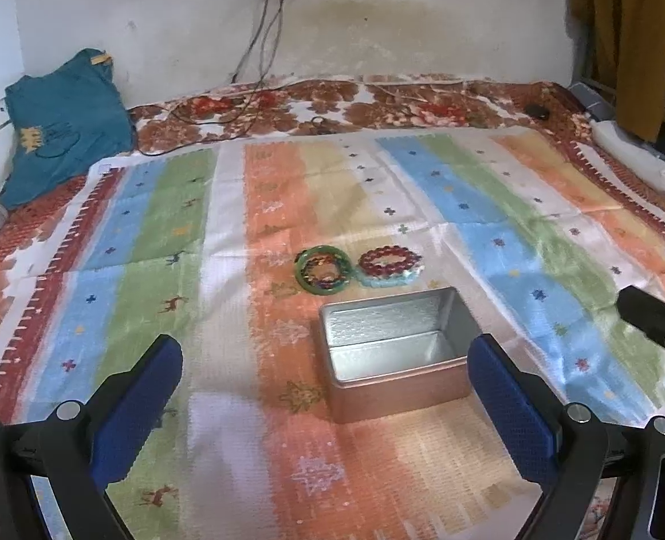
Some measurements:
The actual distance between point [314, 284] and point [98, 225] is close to 0.424 m.
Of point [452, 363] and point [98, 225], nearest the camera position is point [452, 363].
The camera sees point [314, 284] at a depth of 0.444 m.
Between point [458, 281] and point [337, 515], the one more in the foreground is point [337, 515].
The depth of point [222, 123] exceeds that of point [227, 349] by 0.508 m.
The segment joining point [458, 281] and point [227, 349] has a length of 0.294 m.
